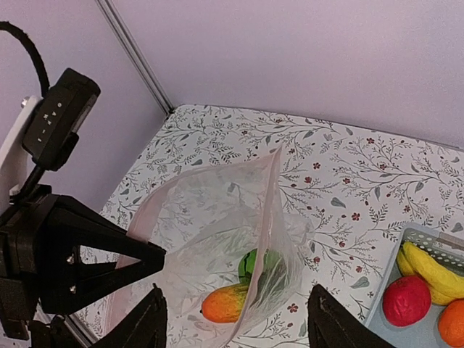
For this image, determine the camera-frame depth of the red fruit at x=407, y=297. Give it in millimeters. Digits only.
250
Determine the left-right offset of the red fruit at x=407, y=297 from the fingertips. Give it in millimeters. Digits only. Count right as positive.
237
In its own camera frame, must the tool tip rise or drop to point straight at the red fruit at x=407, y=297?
down
